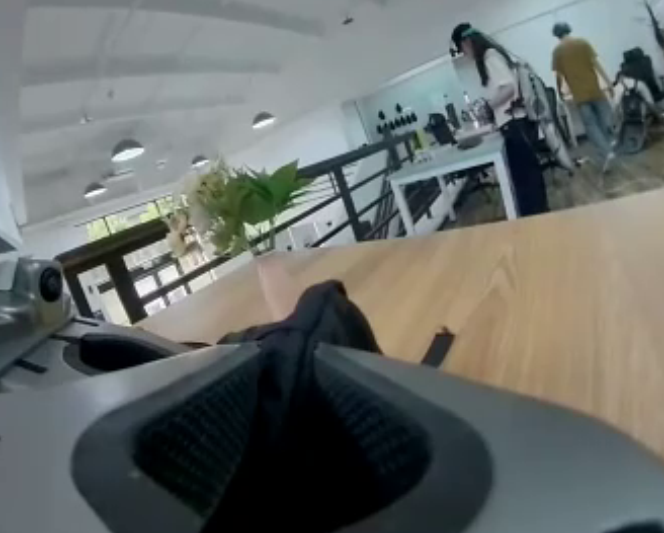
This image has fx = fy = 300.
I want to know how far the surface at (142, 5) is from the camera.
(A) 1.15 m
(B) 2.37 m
(B) 2.37 m
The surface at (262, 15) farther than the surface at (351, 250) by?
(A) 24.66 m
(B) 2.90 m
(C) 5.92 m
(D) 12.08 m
(B) 2.90 m
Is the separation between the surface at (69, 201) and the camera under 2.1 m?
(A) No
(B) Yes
(A) No
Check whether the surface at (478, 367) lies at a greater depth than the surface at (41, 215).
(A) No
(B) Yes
(A) No
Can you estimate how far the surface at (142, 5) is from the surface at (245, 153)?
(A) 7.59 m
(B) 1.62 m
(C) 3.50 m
(C) 3.50 m
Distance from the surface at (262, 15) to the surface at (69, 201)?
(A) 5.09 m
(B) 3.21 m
(A) 5.09 m
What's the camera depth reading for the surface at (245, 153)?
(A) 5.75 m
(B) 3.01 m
(A) 5.75 m
